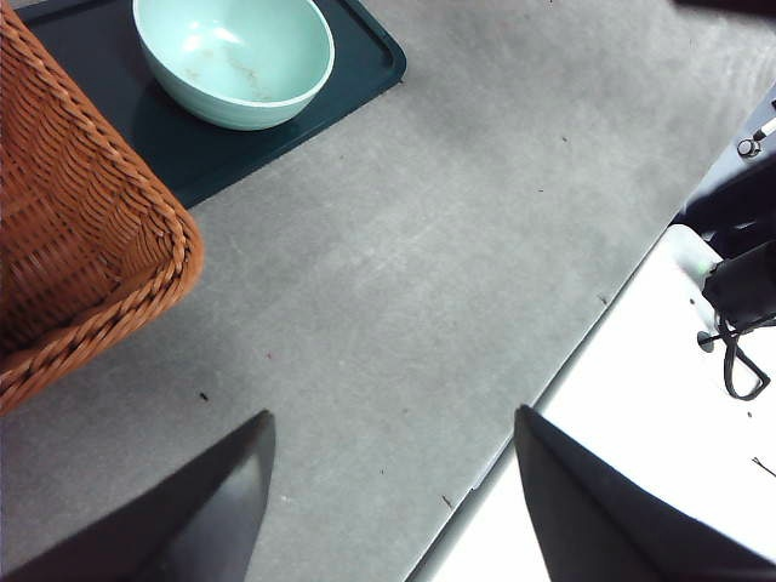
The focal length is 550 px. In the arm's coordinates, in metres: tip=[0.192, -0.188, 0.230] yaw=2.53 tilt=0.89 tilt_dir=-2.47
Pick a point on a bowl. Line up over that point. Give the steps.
Bowl: pixel (244, 63)
Where the gripper would land: (271, 518)
Error right in the image ~ -0.054 m
Error up in the image ~ 0.299 m
Image right, in the arm's axes = (cos(yaw), sin(yaw)) = (cos(2.53), sin(2.53)) = (-0.819, 0.574)
Image up, in the arm's axes = (-sin(yaw), cos(yaw)) = (-0.574, -0.819)
Move = error right * image right + error up * image up = -0.054 * (-0.819, 0.574) + 0.299 * (-0.574, -0.819) = (-0.127, -0.276) m
Target = tip + move = (0.192, -0.188) + (-0.127, -0.276) = (0.065, -0.464) m
Length of the move = sqrt((-0.127)**2 + (-0.276)**2) = 0.304 m
Already lined up (within 0.02 m)? 0.304 >= 0.02, so no
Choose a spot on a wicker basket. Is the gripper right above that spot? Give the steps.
Wicker basket: pixel (101, 247)
Where the gripper would land: (271, 518)
Error right in the image ~ -0.110 m
Error up in the image ~ 0.132 m
Image right, in the arm's axes = (cos(yaw), sin(yaw)) = (cos(2.53), sin(2.53)) = (-0.819, 0.574)
Image up, in the arm's axes = (-sin(yaw), cos(yaw)) = (-0.574, -0.819)
Move = error right * image right + error up * image up = -0.110 * (-0.819, 0.574) + 0.132 * (-0.574, -0.819) = (0.014, -0.171) m
Target = tip + move = (0.192, -0.188) + (0.014, -0.171) = (0.206, -0.359) m
Length of the move = sqrt(0.014**2 + (-0.171)**2) = 0.172 m
Lined up (within 0.02 m)? 0.172 >= 0.02, so no
